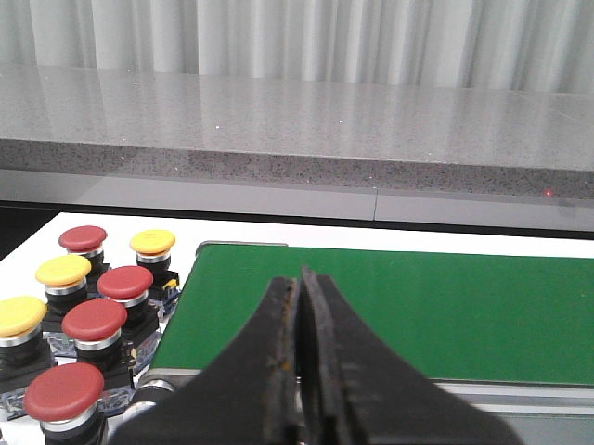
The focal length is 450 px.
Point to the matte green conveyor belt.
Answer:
[399,311]

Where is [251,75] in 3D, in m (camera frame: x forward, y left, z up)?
(1.143, 0.117, 0.317)

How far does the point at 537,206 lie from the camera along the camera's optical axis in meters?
0.578

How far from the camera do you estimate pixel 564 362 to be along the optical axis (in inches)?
11.08

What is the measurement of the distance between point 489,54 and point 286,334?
1202mm

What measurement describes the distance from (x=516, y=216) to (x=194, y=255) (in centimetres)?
40.6

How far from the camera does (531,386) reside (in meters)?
0.265

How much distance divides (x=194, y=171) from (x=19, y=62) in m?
0.873

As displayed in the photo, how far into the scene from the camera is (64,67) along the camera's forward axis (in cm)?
114.6

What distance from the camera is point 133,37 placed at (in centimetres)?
111.5

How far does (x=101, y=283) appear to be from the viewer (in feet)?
1.091

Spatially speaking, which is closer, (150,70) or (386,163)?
(386,163)

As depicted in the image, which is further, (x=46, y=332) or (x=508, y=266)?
(x=508, y=266)

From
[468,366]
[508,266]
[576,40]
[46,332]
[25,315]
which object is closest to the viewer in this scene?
[468,366]

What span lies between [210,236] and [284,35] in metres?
0.729

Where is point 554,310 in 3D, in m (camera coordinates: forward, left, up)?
(0.330, -0.184, -0.078)

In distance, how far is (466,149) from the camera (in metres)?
0.612

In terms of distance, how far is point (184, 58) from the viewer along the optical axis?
1.131m
